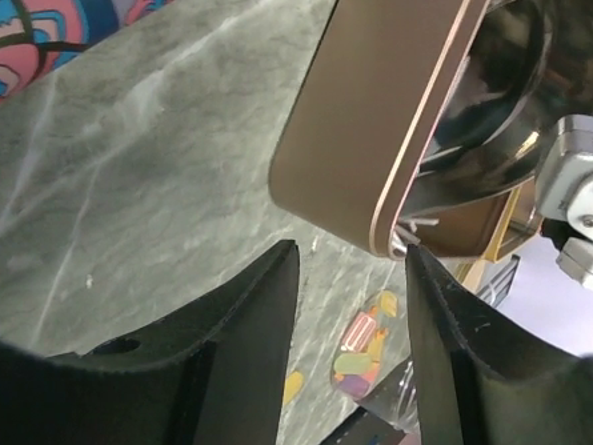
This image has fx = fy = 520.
Camera-to-tin at <375, 56> range? Reply in plain English.

The camera is 20.0cm from the tin at <375, 56>.

sideways offset the tin at <375, 56> vs gripper
Reply in plain English.

Looks like 0.6cm to the right.

